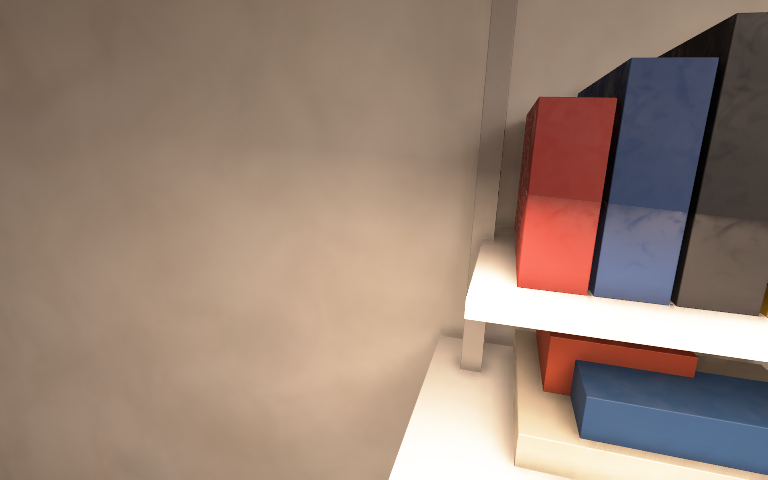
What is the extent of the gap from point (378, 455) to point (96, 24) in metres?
1.631

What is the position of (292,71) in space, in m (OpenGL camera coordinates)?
(-0.257, 0.472, -1.237)

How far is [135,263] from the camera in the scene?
1539 mm

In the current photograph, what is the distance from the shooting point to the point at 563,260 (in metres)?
0.650

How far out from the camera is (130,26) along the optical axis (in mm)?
1344

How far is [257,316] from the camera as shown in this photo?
1449mm

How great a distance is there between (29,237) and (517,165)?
5.759ft

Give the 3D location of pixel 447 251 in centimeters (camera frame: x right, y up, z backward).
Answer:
(17.7, -3.2, -122.9)

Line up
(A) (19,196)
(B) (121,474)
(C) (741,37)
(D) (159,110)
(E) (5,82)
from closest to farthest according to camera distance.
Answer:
(C) (741,37), (D) (159,110), (E) (5,82), (A) (19,196), (B) (121,474)

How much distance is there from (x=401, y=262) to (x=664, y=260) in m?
0.743

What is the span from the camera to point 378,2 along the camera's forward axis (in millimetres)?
1136

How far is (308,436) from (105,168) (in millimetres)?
1135

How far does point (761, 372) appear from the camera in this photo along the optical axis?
38.84 inches

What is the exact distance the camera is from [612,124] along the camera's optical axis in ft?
1.951

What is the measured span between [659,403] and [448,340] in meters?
0.579

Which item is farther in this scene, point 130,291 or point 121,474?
point 121,474

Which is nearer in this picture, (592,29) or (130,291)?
(592,29)

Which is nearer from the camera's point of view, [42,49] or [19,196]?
[42,49]

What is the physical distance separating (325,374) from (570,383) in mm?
806

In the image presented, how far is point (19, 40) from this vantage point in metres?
1.467

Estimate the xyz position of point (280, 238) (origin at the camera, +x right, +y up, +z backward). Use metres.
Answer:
(-0.320, 0.005, -1.363)

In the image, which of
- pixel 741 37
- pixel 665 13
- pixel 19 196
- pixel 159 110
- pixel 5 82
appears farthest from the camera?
pixel 19 196

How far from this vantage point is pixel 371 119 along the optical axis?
120.6 centimetres
